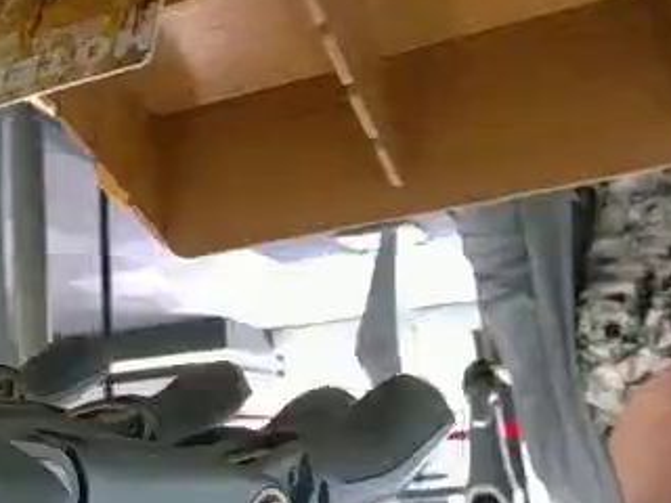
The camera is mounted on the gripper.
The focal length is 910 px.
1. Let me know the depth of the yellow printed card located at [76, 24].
22.6 cm
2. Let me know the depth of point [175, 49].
33.4 cm
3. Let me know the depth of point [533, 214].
95.8 cm
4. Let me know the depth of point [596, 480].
94.2 cm
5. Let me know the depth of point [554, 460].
96.1 cm
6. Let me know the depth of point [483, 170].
31.7 cm
